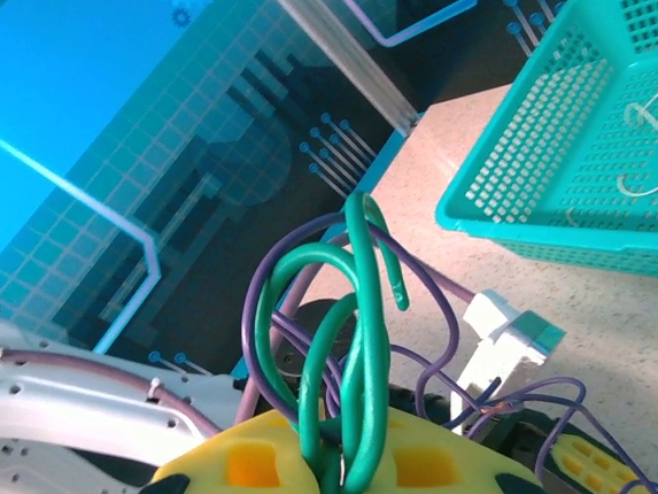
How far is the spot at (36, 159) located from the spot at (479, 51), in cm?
About 68.9cm.

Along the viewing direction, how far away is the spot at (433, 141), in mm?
About 778mm.

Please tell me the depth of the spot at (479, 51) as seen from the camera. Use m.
About 0.696m.

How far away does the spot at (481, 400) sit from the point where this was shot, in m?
About 0.233m.

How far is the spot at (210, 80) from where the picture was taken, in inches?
About 30.4in.

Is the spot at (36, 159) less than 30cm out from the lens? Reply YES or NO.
NO.

